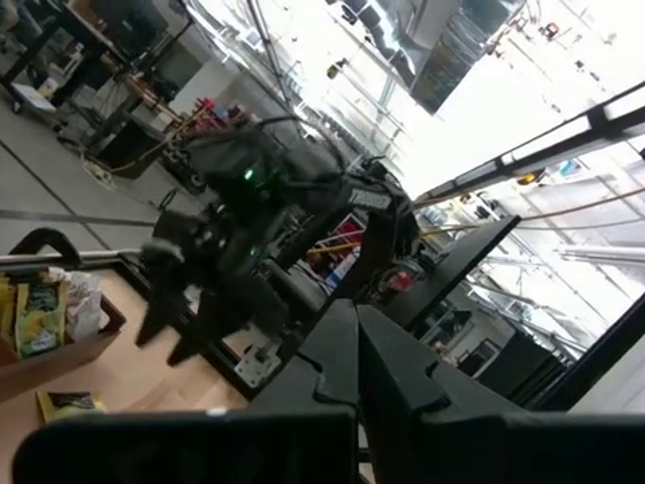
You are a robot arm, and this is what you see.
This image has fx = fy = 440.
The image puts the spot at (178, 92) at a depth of 4.01 metres.
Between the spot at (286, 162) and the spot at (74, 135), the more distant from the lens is the spot at (74, 135).
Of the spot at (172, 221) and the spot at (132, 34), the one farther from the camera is the spot at (132, 34).
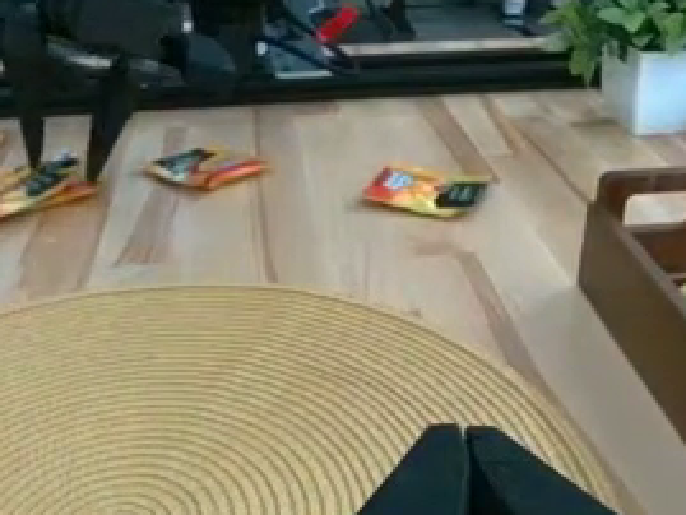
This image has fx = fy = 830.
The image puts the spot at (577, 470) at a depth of 0.33 metres.
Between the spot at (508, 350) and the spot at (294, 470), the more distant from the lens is the spot at (508, 350).
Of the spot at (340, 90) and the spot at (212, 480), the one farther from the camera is the spot at (340, 90).
